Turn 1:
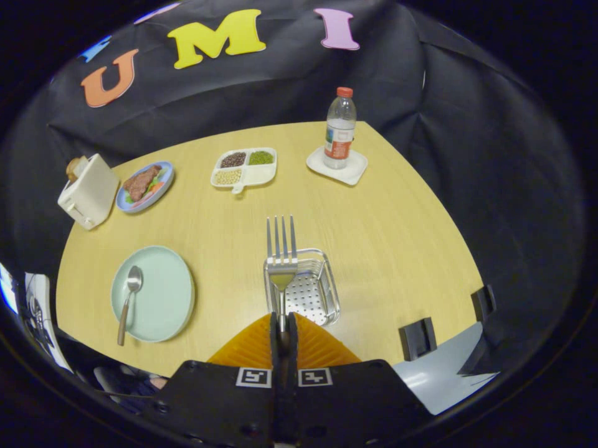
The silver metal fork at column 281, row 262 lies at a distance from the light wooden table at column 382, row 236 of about 25.3 cm.
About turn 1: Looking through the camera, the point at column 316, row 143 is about 56.7 cm away.
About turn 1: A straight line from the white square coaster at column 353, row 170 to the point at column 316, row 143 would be 18.6 cm long.
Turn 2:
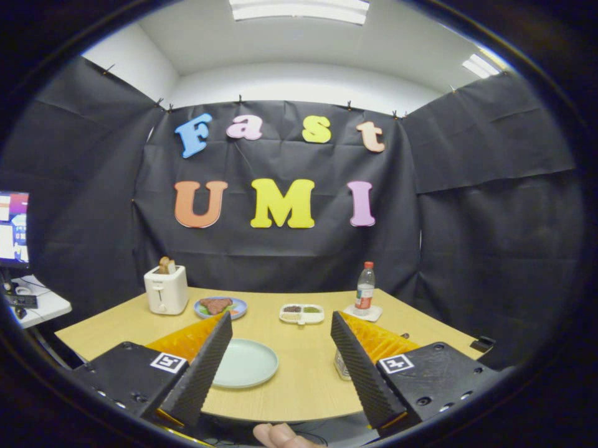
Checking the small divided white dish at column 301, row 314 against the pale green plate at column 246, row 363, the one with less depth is the pale green plate.
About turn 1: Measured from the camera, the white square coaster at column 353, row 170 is 46.1 cm away.
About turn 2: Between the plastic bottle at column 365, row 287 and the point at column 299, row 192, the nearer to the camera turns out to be the plastic bottle at column 365, row 287.
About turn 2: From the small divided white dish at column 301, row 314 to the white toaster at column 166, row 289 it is 47.5 cm.
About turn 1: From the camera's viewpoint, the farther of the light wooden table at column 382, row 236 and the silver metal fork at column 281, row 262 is the light wooden table.
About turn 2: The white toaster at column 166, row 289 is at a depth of 50.4 cm.
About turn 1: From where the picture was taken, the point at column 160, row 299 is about 26.9 cm away.
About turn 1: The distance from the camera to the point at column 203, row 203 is 42.2 cm.
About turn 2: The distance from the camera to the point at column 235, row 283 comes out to 103.0 cm.
